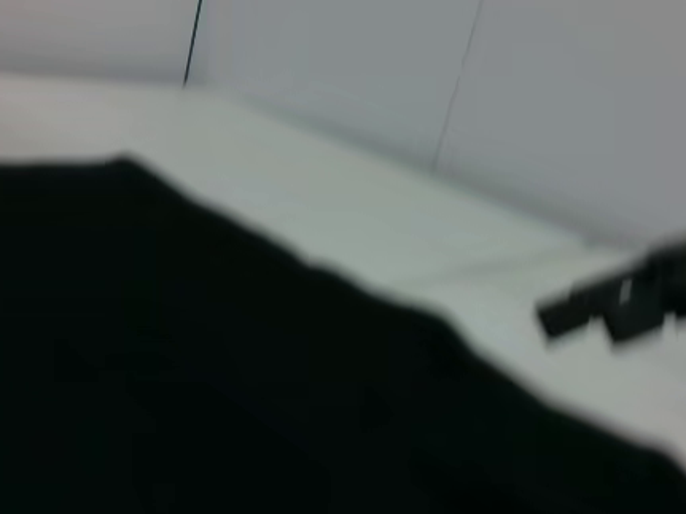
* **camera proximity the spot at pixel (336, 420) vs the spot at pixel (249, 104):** the spot at pixel (336, 420)
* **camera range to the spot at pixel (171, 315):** 56.1 cm
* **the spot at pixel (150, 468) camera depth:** 41.4 cm
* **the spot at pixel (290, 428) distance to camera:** 47.5 cm
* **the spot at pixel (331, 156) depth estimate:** 108.8 cm
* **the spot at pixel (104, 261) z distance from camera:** 60.8 cm
